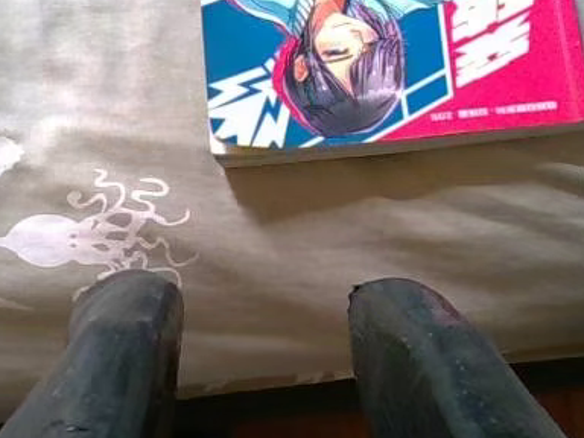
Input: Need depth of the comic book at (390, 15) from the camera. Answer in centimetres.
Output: 25.7 cm
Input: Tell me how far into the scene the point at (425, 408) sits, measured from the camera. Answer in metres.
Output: 0.069 m
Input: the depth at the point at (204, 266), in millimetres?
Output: 258 mm
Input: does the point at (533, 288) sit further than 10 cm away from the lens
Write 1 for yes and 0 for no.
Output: 1
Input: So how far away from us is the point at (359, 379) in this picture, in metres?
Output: 0.101 m
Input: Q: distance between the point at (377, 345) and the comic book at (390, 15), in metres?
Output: 0.198 m
